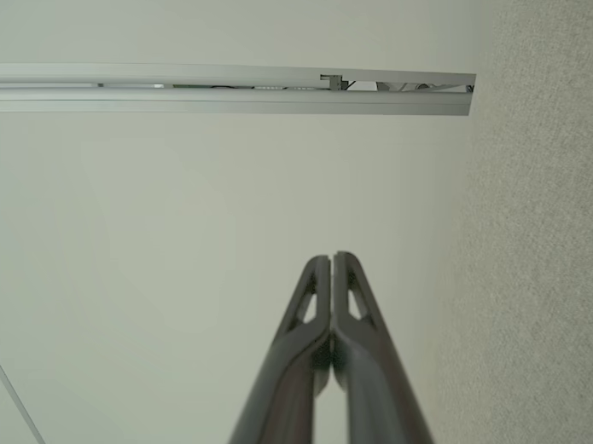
**Less than 87 mm between the lens and the surface at <580, 23>? Answer in JSON.**
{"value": false}

**Which sits further from the lens, the surface at <63, 441> or the surface at <542, 411>? Answer in JSON.**
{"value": "surface at <63, 441>"}

**Could you estimate how far the surface at <182, 143> is from the camera? Report lengths in millimetres. Answer in JSON.**
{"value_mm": 674}

**Is the surface at <291, 178> at less than 500 mm from the camera? Answer in JSON.**
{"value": false}

